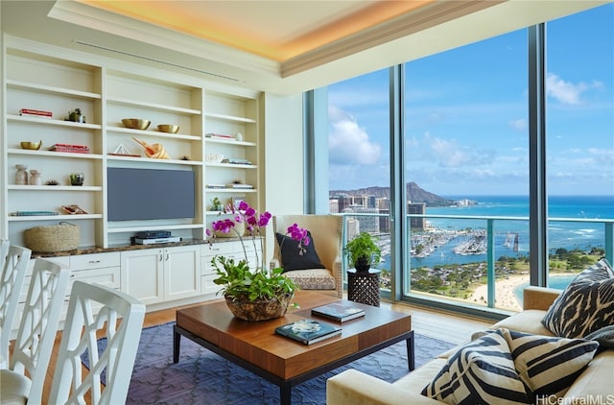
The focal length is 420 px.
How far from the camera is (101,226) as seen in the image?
419cm

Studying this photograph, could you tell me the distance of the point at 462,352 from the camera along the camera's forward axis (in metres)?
1.28

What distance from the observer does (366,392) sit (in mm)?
1312

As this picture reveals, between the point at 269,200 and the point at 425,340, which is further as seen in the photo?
the point at 269,200

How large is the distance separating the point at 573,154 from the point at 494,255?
1171 mm

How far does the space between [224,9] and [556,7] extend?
8.75 feet

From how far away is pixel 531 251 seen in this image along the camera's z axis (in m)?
3.74

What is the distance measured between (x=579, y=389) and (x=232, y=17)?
12.6 ft

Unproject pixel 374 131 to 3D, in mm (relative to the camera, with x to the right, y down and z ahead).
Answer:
(834, -870, 5125)

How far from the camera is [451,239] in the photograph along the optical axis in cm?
443

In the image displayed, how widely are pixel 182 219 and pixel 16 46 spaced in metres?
2.34

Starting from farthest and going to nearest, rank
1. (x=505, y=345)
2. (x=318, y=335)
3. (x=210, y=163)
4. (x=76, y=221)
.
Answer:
(x=210, y=163) > (x=76, y=221) > (x=318, y=335) > (x=505, y=345)

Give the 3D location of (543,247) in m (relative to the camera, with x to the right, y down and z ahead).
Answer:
(2.10, 0.40, 3.70)

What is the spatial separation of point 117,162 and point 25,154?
2.73ft

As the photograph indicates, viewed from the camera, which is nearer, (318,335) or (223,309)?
(318,335)

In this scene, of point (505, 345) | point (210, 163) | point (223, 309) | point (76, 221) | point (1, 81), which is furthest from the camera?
point (210, 163)

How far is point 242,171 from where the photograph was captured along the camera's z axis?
5.63 m

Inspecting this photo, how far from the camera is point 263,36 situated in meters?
4.34

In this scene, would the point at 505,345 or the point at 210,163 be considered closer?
the point at 505,345

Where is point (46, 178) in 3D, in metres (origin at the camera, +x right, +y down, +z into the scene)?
(-2.54, -0.24, 4.05)

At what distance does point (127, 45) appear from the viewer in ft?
12.5

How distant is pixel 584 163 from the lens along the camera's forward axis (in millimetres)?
3604

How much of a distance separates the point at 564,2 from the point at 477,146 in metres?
1.60
